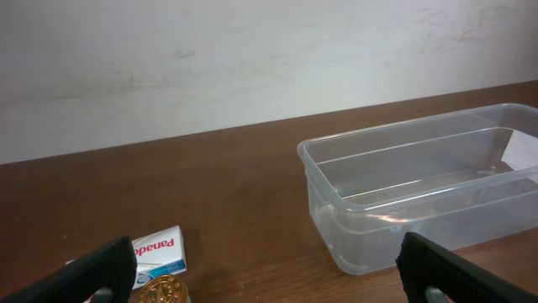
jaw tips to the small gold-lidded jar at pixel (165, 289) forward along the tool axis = 0.078 m
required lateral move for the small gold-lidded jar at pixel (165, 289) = left
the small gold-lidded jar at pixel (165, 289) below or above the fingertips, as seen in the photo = below
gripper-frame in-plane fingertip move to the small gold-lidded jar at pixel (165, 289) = left by 0.085 m, down by 0.126 m
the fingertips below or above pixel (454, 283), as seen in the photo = above
